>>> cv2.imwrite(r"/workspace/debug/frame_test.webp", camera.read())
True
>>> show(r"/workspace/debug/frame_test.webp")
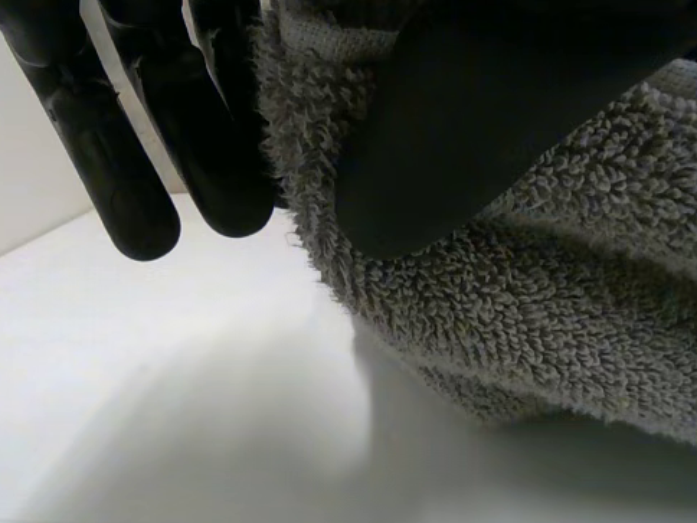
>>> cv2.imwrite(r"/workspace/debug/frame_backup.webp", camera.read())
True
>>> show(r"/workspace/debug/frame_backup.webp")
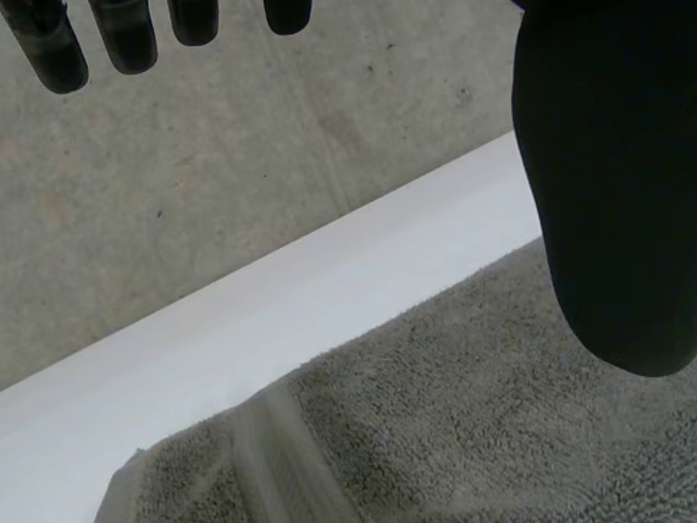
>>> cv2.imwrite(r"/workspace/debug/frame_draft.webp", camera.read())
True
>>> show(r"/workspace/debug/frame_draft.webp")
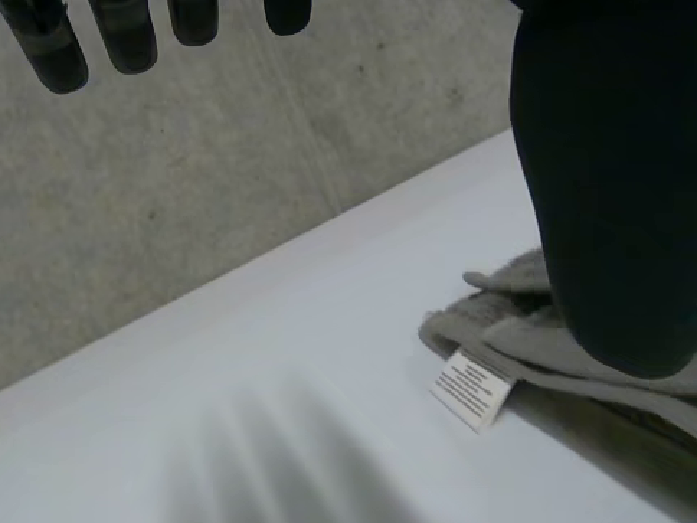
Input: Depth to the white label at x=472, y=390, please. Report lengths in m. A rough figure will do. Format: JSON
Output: {"estimate_m": 0.26}
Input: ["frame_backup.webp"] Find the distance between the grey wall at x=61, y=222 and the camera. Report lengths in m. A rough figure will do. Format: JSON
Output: {"estimate_m": 0.59}
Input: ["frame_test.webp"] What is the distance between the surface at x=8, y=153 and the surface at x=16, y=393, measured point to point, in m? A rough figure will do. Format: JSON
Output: {"estimate_m": 0.34}
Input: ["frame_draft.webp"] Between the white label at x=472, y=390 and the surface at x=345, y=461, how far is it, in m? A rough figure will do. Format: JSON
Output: {"estimate_m": 0.07}
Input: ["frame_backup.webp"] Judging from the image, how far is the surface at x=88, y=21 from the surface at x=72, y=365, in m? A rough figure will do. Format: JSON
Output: {"estimate_m": 0.36}
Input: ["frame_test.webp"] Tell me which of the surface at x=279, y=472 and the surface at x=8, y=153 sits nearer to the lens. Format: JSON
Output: {"estimate": "surface at x=279, y=472"}
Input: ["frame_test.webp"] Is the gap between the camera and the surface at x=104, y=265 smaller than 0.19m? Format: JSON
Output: {"estimate": false}
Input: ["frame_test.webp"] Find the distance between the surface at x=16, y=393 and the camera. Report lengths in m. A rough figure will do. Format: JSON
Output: {"estimate_m": 0.25}
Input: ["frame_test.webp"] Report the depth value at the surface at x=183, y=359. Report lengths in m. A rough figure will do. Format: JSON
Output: {"estimate_m": 0.27}
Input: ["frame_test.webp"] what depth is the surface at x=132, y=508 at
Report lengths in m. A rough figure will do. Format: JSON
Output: {"estimate_m": 0.18}
